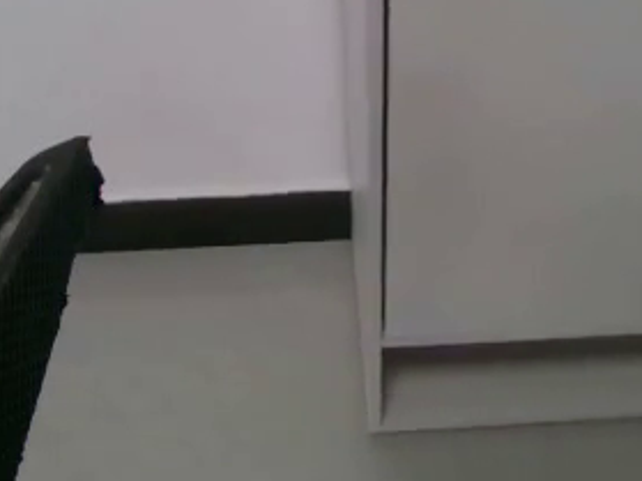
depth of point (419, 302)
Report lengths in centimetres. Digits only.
50.7

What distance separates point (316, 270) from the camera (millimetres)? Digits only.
739

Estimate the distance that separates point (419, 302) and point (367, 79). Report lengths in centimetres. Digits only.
18.1

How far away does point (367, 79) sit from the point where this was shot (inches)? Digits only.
15.1

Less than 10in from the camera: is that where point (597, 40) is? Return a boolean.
false

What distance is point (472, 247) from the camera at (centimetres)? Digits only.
47.4

